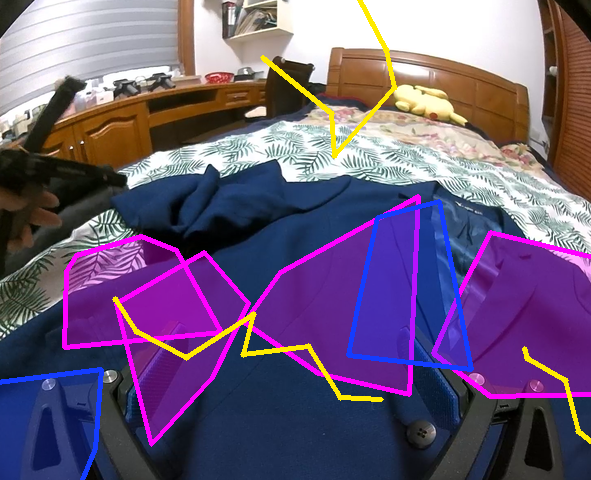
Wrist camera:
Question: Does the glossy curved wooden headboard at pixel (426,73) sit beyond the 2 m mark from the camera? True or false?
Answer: false

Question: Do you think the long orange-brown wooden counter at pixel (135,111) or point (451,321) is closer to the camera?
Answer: point (451,321)

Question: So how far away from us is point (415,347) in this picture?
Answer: 0.088 m

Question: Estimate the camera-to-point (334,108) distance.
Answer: 1.334 m

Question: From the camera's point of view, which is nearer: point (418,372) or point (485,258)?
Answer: point (418,372)

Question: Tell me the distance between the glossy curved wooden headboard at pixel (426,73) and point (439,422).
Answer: 1.839 m

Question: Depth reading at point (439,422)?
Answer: 0.059 m

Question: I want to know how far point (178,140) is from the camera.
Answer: 1.241 m

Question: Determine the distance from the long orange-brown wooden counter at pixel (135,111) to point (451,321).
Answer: 1.307 m

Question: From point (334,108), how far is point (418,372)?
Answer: 1.513 m

